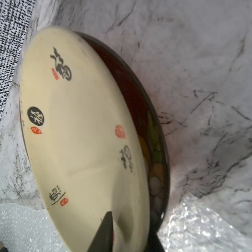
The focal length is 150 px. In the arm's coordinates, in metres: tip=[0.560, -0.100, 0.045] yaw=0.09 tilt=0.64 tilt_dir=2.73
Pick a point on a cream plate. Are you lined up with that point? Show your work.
Cream plate: pixel (78, 133)
Where the gripper would land if lowered straight down: (148, 197)
Error right in the picture ≈ -0.052 m
Error up in the picture ≈ 0.045 m
Picture right, in the arm's axes = (cos(yaw), sin(yaw)) = (cos(0.09), sin(0.09)) = (0.996, 0.090)
Picture up, in the arm's axes = (-sin(yaw), cos(yaw)) = (-0.090, 0.996)
Move = error right * picture right + error up * picture up = -0.052 * (0.996, 0.090) + 0.045 * (-0.090, 0.996) = (-0.056, 0.040) m
Goal = tip + move = (0.560, -0.100) + (-0.056, 0.040) = (0.504, -0.060) m
Distance to move = sqrt((-0.056)^2 + 0.040^2) = 0.069 m
Lined up (within 0.02 m)? 0.069 >= 0.02, so no
